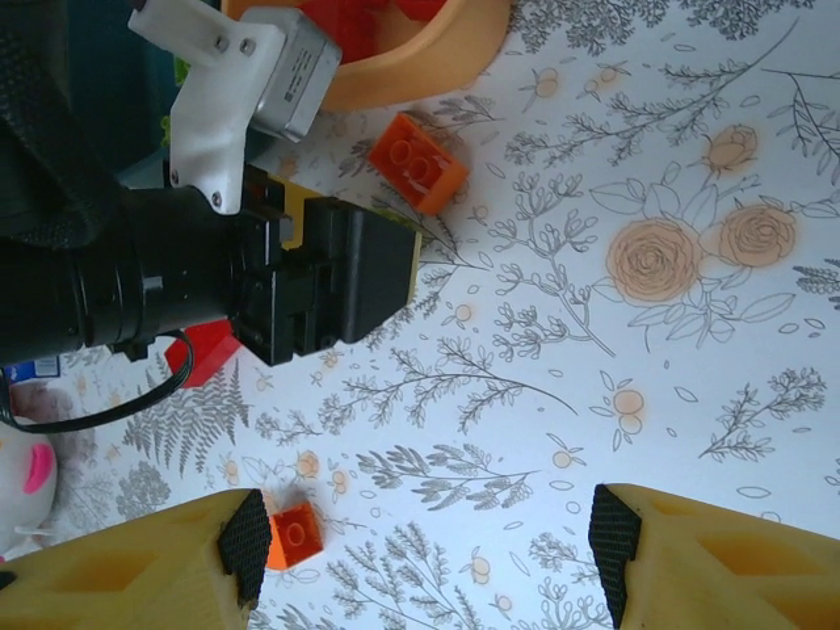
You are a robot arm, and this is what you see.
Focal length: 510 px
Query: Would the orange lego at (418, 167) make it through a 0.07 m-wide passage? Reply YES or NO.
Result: YES
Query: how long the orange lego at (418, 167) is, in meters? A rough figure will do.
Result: about 0.05 m
